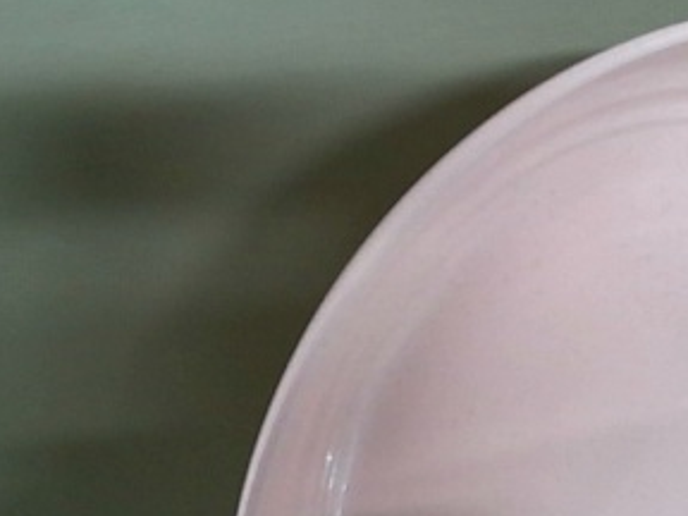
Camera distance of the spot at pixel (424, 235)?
0.164 m
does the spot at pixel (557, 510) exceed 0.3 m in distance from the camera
no
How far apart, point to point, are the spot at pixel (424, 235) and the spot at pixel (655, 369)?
0.067 m
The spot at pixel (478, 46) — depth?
0.204 m
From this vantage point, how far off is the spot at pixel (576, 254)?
0.182 m
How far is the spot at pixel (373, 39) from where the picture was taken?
0.199 m
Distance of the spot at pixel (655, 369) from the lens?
0.197 m
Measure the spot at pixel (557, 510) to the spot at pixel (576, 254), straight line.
0.059 m
